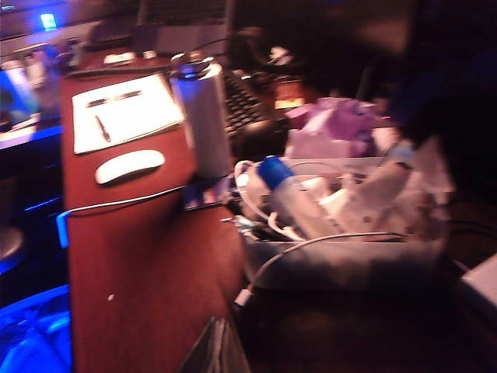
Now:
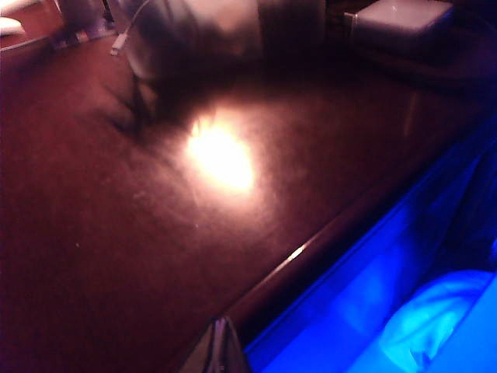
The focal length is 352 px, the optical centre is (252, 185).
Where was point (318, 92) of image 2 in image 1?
[413, 370]
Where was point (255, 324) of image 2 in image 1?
out of view
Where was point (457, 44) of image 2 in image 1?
out of view
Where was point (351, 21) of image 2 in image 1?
[461, 276]
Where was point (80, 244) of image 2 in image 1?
out of view
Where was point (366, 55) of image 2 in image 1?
[471, 323]
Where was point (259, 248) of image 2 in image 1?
out of view
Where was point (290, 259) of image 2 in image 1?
out of view
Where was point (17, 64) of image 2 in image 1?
[154, 221]
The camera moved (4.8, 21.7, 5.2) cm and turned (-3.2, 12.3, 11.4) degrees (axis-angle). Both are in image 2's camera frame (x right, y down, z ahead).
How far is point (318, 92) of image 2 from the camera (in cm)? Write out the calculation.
Match in image 1: (413, 370)
Lens distortion: small
Corrected for the turn = (413, 370) rotated by (3.2, -12.3, -11.4) degrees = (354, 308)
Parallax in y = 308 - 92 = 216 px
Pixels from centre = 308 - 185 = 123 px
Depth = (focal length × move down - pixels from centre × move ahead) / parallax = (352 × 21.7 - 123 × 5.2) / 216 = (7638.4 - 639.6) / 216 = 6998.8 / 216 = 32.4 cm
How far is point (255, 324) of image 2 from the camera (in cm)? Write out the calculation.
Match in image 1: out of view, so can't triangulate
Depth by eye ≈ 18.1 cm
